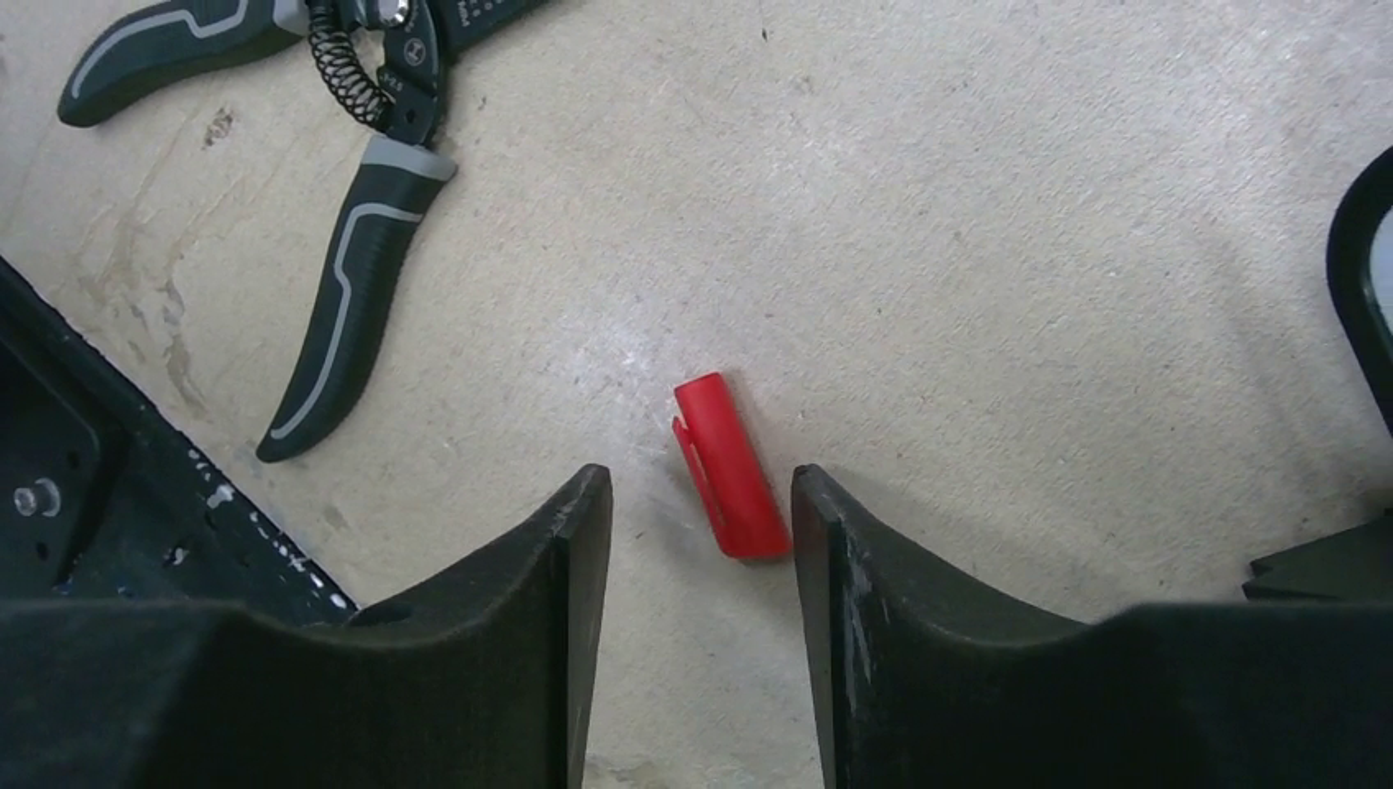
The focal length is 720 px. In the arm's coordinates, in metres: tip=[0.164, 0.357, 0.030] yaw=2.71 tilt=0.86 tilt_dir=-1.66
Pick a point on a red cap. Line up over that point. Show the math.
Red cap: pixel (726, 472)
Where the gripper would land: (718, 522)
Gap right in the image ≈ 0.003 m
Gap up in the image ≈ 0.011 m
Image right, in the arm's axes = (cos(yaw), sin(yaw)) = (cos(2.71), sin(2.71)) = (-0.908, 0.418)
Image up, in the arm's axes = (-sin(yaw), cos(yaw)) = (-0.418, -0.908)
Move = gap right * image right + gap up * image up = 0.003 * (-0.908, 0.418) + 0.011 * (-0.418, -0.908) = (-0.007, -0.009) m
Target = tip + move = (0.164, 0.357) + (-0.007, -0.009) = (0.157, 0.348) m
Length of the move = sqrt((-0.007)^2 + (-0.009)^2) = 0.011 m
Already lined up (within 0.02 m)? 0.011 < 0.02, so yes
